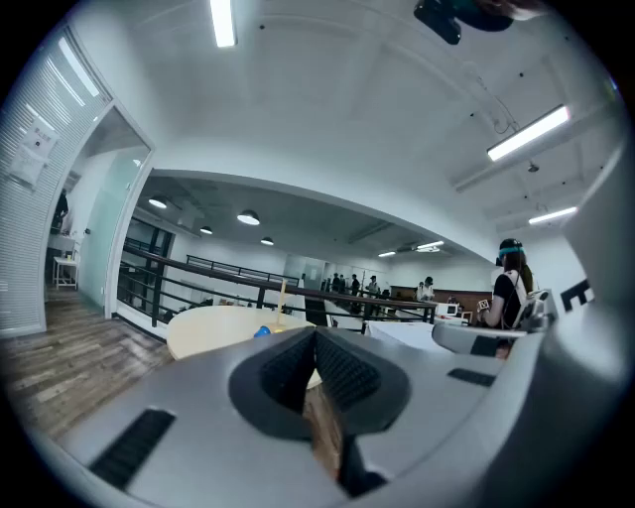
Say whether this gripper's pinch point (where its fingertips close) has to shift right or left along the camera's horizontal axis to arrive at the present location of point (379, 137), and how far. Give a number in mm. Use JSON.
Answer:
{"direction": "right", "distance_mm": 1031}

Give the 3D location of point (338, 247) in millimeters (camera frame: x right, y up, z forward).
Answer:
(1025, 268, 6639)

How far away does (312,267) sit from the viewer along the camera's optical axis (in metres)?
6.716

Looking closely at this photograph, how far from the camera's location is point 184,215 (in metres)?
3.705

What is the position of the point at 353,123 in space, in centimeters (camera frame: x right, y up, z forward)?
(60.5, 208.5, 191.5)

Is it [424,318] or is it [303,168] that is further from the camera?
[424,318]

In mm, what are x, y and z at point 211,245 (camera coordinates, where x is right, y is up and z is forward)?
(-4509, 345, 5736)

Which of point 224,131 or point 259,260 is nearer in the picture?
point 224,131

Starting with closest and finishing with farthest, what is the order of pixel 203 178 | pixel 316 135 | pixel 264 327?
pixel 264 327
pixel 203 178
pixel 316 135

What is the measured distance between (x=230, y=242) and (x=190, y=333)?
6.306 metres

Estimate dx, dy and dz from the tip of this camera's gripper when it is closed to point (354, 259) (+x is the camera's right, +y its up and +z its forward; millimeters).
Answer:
(1770, -220, 6627)

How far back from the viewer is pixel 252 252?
6206 millimetres

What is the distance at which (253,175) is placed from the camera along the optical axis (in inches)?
60.24

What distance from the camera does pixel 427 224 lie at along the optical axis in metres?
1.968

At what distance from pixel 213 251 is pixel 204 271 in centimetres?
542.4

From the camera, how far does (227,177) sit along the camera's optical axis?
1527mm

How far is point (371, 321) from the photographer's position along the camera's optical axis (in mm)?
1421

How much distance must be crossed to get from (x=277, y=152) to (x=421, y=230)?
233.4 centimetres

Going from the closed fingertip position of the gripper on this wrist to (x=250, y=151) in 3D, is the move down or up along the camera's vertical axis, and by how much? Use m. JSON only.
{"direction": "up", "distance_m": 1.336}

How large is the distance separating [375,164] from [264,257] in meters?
5.587

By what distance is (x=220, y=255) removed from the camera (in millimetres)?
5843

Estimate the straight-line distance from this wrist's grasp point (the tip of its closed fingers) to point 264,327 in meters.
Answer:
0.746

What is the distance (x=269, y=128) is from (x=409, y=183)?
2.239 metres

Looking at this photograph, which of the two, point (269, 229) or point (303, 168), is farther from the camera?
point (269, 229)

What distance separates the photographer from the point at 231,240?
5.932m

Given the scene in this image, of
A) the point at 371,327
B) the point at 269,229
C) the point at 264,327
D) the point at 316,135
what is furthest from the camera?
the point at 269,229

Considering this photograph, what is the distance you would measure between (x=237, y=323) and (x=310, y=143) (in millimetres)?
2189
